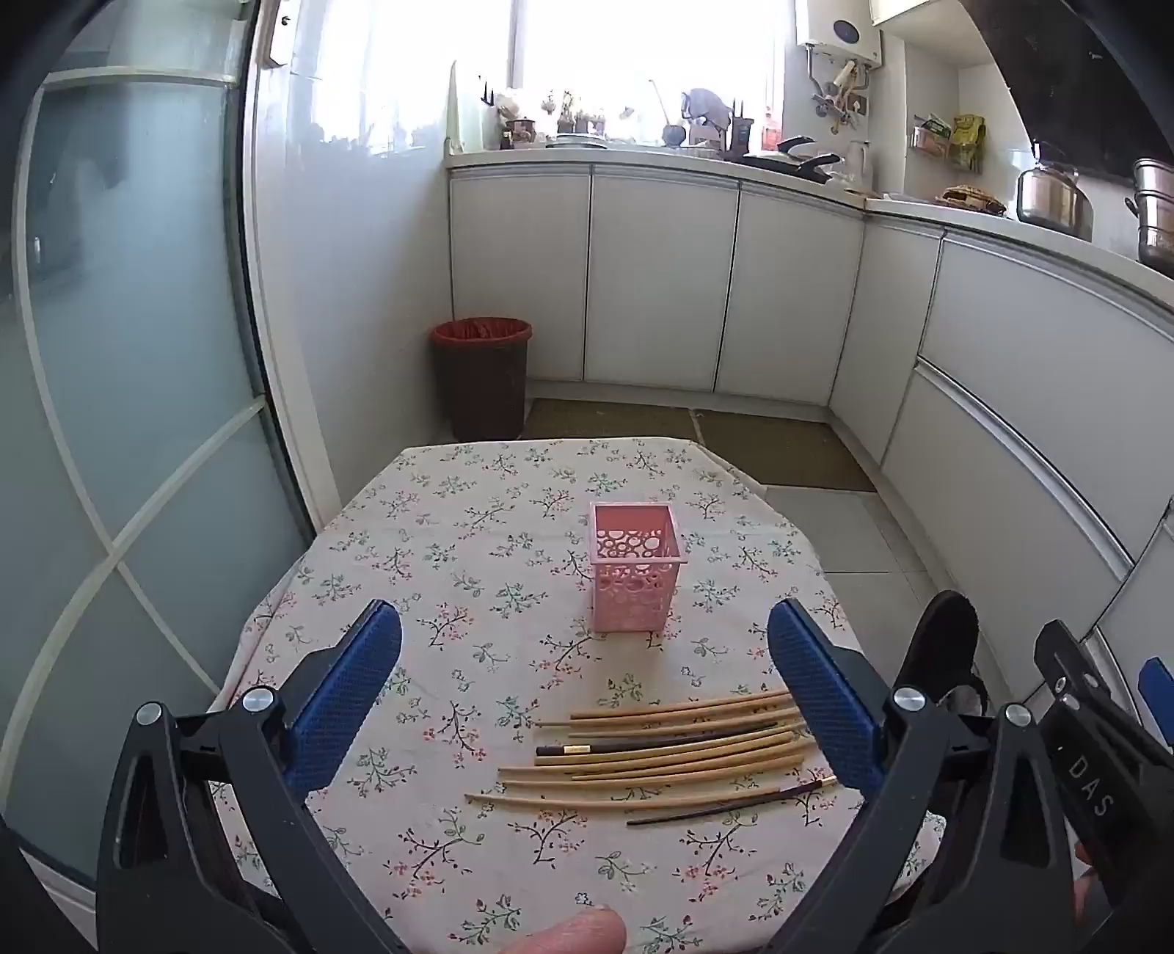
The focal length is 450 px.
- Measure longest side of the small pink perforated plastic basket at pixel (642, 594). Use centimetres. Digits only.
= 11.9
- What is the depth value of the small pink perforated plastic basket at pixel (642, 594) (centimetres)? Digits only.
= 37.8
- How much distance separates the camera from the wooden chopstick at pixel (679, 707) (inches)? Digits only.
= 13.4
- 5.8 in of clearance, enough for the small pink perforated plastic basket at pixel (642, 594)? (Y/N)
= Y
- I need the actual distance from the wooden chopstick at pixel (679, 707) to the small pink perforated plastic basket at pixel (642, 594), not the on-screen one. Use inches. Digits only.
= 4.1
